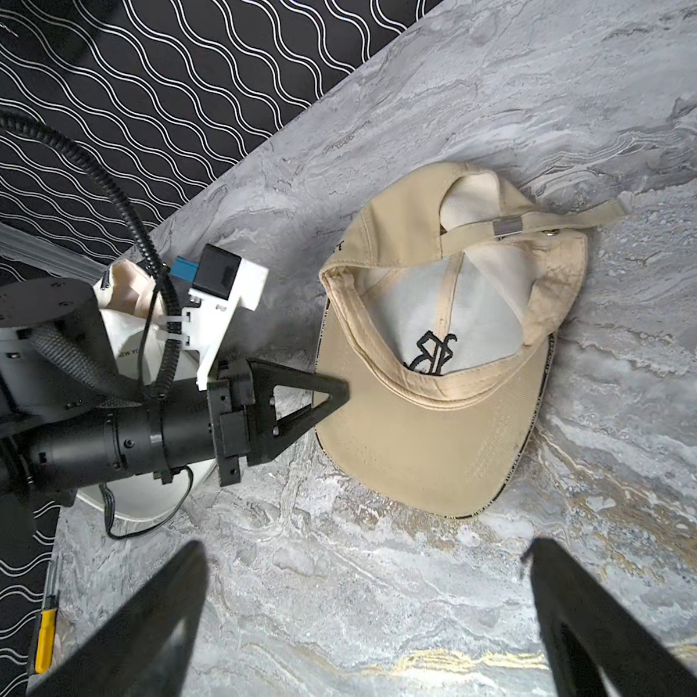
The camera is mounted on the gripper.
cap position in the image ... <436, 434>
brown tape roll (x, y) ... No brown tape roll in view
